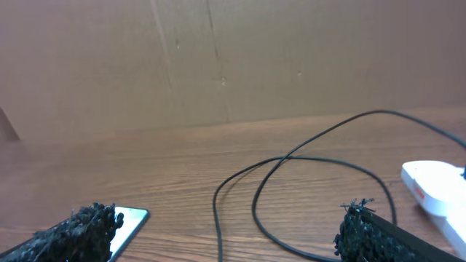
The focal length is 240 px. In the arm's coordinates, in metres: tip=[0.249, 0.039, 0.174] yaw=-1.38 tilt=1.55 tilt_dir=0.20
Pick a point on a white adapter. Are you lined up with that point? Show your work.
White adapter: at (434, 180)
Where the gripper would land if lowered vertically: below the image
Offset right in the image ≈ 0.210 m
Offset up in the image ≈ 0.146 m
Image right, in the arm's axes = (cos(yaw), sin(yaw)) = (cos(-1.38), sin(-1.38)) = (0.190, -0.982)
Image up, in the arm's axes = (-sin(yaw), cos(yaw)) = (0.982, 0.190)
Move = offset right * image right + offset up * image up = 0.210 * (0.190, -0.982) + 0.146 * (0.982, 0.190) = (0.183, -0.178) m
New position = tip + move = (0.249, 0.039) + (0.183, -0.178) = (0.432, -0.139) m
Distance to move = sqrt(0.183^2 + (-0.178)^2) = 0.255 m
Lined up (within 0.02 m)? 0.255 >= 0.02, so no
